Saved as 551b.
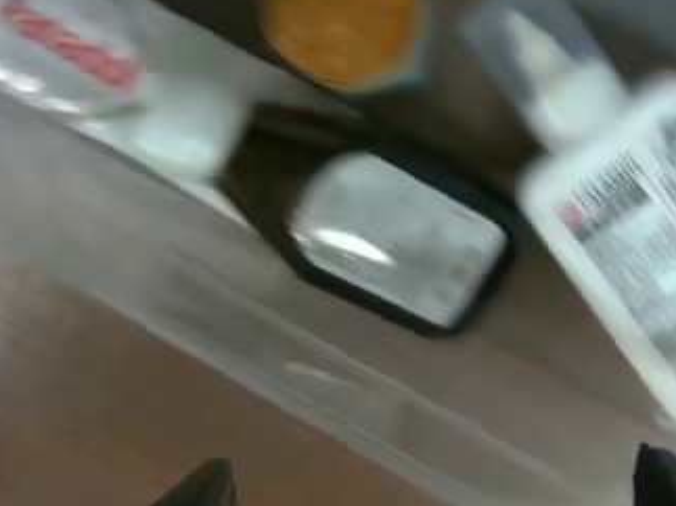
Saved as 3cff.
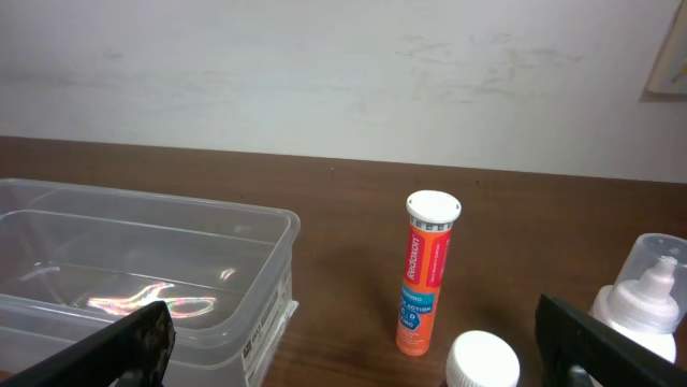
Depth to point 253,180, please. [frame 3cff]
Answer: 552 mm
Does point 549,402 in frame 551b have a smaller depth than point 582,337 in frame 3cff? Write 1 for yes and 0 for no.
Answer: 0
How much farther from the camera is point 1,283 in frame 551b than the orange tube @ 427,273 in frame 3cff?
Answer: 47 mm
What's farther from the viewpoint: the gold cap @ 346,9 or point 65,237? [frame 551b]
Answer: Point 65,237
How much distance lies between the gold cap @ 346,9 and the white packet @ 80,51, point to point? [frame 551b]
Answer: 92 mm
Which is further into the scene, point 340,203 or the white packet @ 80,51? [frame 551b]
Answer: The white packet @ 80,51
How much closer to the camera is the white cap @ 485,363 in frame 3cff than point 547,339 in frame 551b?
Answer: 85 mm
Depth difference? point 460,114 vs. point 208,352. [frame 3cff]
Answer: 354 mm
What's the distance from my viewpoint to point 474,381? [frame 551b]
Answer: 243 mm
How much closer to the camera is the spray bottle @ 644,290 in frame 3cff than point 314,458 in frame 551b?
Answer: 81 mm
